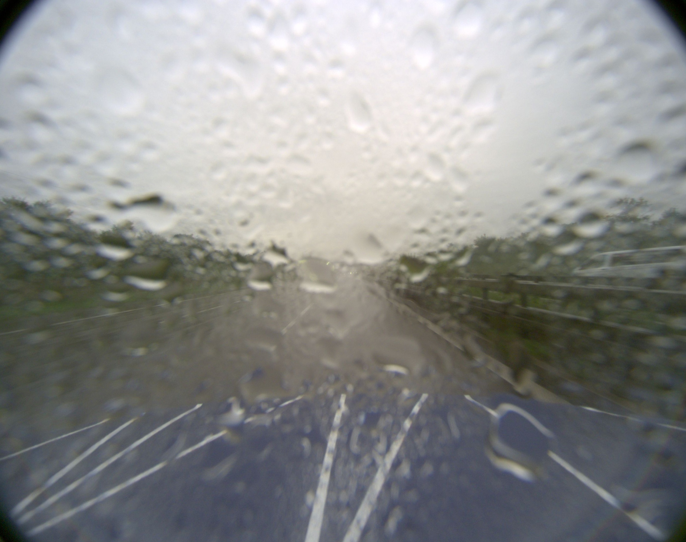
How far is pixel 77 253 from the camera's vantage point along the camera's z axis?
59.4 feet

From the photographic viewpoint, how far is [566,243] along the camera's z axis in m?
32.4

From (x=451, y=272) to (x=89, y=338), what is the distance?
13.6 m

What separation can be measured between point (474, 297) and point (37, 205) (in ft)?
90.6

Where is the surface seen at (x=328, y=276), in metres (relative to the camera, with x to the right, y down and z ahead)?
(-0.22, 0.05, 3.29)

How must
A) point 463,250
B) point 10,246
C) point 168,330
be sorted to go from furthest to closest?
1. point 463,250
2. point 10,246
3. point 168,330

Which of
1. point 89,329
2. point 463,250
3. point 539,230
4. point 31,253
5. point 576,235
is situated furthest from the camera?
point 463,250

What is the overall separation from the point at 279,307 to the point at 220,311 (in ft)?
8.57

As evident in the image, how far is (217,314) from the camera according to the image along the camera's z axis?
994 cm

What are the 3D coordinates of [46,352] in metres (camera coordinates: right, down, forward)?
(-6.83, 1.80, 5.53)

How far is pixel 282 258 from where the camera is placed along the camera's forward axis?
75.2m

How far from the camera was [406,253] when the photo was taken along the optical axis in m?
12.7

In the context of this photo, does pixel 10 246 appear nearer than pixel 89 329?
No

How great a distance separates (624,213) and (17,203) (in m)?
51.4

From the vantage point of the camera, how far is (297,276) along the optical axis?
74.9 meters

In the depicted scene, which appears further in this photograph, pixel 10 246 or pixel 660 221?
pixel 660 221

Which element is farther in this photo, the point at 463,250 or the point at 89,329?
the point at 463,250

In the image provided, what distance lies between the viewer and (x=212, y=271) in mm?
33618

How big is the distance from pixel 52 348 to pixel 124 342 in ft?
4.89

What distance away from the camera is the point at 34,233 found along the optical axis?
15.7 metres

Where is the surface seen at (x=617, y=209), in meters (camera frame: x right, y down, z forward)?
(28.62, -6.70, 25.21)

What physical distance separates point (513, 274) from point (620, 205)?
11991 millimetres

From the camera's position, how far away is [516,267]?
36.5m
